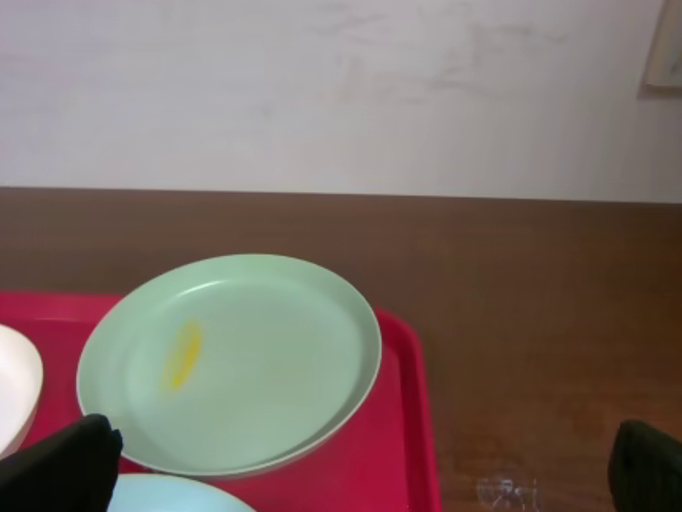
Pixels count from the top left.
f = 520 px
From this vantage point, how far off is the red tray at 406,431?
30.4 centimeters

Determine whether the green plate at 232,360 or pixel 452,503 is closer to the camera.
Pixel 452,503

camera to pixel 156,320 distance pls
37.1 centimeters

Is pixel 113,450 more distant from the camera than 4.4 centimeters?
Yes

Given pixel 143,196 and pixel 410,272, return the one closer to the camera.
Pixel 410,272

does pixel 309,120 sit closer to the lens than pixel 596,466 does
No

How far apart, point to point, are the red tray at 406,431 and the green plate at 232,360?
12.5 centimeters

